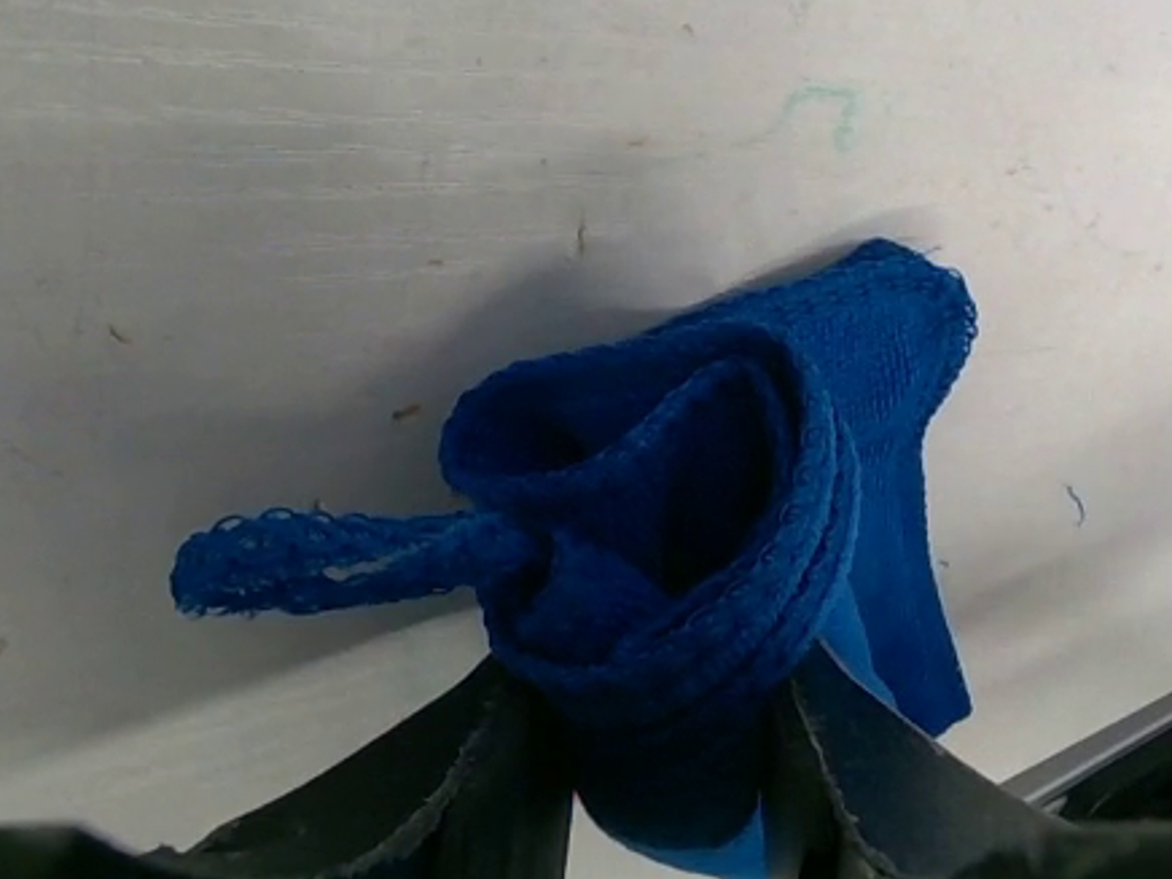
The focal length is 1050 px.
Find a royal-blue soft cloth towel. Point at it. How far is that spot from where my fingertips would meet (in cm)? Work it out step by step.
Where the fingertips would meet: at (671, 604), depth ≈ 14.8 cm
Royal-blue soft cloth towel: at (697, 495), depth ≈ 13.0 cm
Forward = object depth − fingertip depth = 13.0 − 14.8 = -1.8 cm
Right of the fingertips ≈ 0.4 cm
Down from the fingertips ≈ -1.6 cm
Distance = √(forward² + right² + down²) = √((-1.8)² + 0.4² + (-1.6)²) = 2.4 cm
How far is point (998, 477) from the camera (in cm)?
22.2
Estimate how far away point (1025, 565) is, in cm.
25.9
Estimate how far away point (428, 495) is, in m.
0.13
